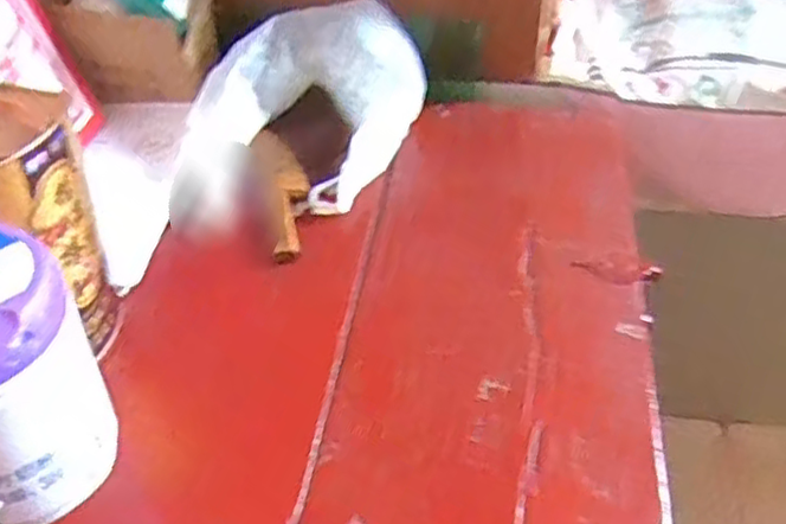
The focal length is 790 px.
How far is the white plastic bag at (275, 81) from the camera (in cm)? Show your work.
Edge pixels: (188, 115), (419, 115)
True size ~ 26.1 cm
Size in pixels = 419 - 188 = 231 px
Depth = focal length * true size / size in pixels = 790 * 26.1 / 231 = 89.3 cm
